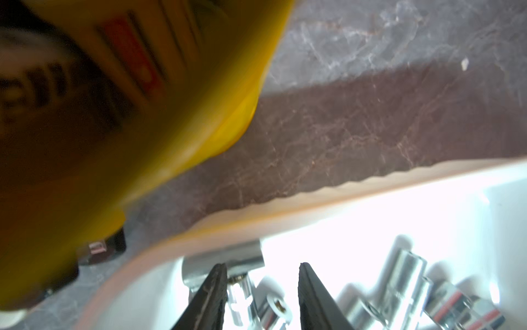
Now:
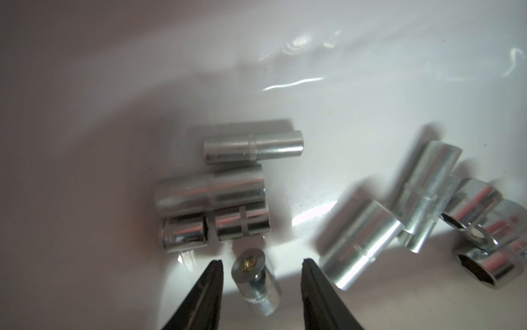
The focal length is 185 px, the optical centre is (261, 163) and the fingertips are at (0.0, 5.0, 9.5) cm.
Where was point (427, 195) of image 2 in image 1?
[403, 298]
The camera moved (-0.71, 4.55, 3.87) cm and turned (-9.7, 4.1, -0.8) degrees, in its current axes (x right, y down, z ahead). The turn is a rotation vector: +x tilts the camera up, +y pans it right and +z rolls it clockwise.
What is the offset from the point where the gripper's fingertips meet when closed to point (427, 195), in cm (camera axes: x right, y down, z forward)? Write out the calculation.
In image 1: (403, 298)
Lens distortion: small, but non-square pixels can throw off triangulation
Depth ≈ 10.2 cm
Right of the camera = (x − centre x) × depth ÷ focal length = (427 − 261) × 10.2 ÷ 185 = 9.2 cm
Down from the camera = (y − centre y) × depth ÷ focal length = (195 − 163) × 10.2 ÷ 185 = 1.8 cm
From the fingertips = (right, down, depth) − fingertips = (9.2, 1.8, 10.2) − (0.0, 5.0, 9.5) = (9.2, -3.2, 0.7) cm
Between the fingers? no
